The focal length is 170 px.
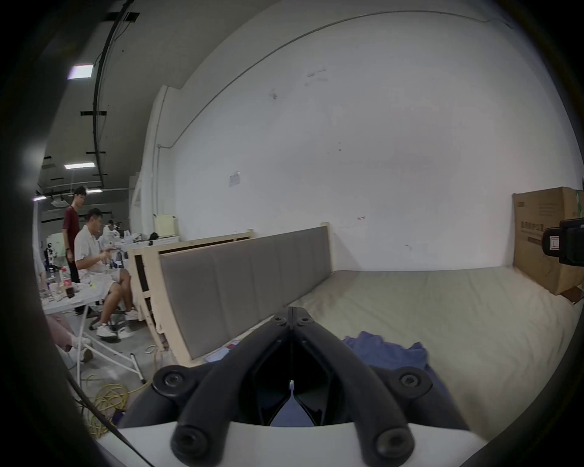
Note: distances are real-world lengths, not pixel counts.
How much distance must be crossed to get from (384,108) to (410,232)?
0.948m

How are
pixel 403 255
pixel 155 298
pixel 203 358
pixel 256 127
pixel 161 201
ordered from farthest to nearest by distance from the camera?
pixel 161 201 > pixel 256 127 > pixel 403 255 > pixel 203 358 > pixel 155 298

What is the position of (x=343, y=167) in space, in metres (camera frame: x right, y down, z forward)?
(0.389, -0.503, 1.212)

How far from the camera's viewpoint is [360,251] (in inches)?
47.98

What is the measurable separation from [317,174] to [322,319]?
109.2 cm

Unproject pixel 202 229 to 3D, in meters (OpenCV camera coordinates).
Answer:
(-1.404, -0.075, 2.446)

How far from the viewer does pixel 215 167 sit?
2122 millimetres

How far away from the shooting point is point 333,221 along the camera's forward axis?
1315mm

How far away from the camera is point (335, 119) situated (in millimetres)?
1176

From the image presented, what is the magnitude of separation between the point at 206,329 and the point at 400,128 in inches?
61.57

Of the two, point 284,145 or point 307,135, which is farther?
point 284,145

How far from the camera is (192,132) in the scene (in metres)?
2.495

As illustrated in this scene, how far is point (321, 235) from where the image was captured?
1.185 meters

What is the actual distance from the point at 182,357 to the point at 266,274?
0.463 meters

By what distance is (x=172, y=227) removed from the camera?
303.2 centimetres

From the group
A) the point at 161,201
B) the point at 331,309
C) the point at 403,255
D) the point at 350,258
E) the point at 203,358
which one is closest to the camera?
the point at 203,358

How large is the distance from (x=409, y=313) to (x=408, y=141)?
3.578ft

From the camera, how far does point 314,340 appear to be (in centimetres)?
7.2

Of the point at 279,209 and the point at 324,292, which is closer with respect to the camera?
the point at 324,292

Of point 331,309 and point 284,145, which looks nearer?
point 331,309

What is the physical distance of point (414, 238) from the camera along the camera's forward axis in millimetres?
990

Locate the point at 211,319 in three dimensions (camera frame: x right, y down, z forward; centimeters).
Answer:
(-26.7, 28.3, 48.5)

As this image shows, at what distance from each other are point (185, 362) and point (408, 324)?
2.518 ft
